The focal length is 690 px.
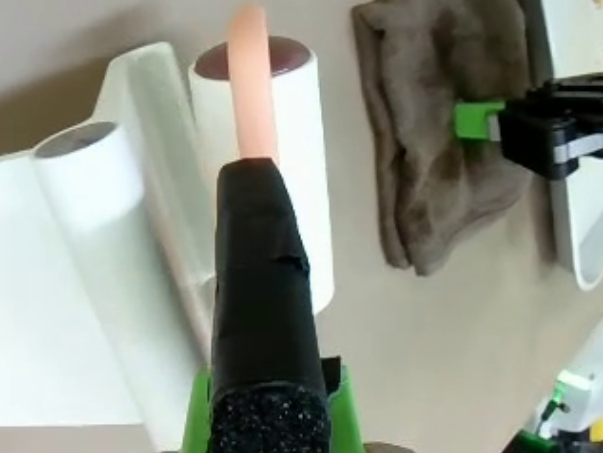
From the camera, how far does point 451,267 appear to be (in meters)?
0.459

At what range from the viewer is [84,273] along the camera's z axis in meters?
0.177

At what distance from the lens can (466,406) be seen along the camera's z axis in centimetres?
51.4

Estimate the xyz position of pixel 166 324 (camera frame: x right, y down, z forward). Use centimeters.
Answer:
(-3.7, 2.7, 18.6)

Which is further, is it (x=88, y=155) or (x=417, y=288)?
(x=417, y=288)

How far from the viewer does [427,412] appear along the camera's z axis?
47.6 centimetres

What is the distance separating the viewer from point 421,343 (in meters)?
0.451

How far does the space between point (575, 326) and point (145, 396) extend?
548 millimetres

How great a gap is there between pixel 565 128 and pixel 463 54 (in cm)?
10.0

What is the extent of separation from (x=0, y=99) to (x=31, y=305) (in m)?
0.081

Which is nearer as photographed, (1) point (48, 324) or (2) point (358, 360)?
(1) point (48, 324)

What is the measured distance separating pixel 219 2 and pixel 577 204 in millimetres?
414

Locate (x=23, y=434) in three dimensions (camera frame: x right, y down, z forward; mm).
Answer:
(-113, 89, 263)

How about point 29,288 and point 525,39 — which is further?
point 525,39

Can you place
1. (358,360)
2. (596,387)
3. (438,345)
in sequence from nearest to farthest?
(358,360), (438,345), (596,387)

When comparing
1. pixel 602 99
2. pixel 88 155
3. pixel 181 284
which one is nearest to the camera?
pixel 88 155

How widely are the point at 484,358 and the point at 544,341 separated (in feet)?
0.357

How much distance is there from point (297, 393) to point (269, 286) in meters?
0.029

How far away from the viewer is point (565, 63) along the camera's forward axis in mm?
529

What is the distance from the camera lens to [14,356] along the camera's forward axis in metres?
0.216

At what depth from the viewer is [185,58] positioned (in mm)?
285

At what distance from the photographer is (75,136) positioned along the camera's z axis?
172 mm

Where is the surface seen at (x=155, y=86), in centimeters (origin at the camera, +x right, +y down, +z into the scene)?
(-5.4, -5.2, 24.8)
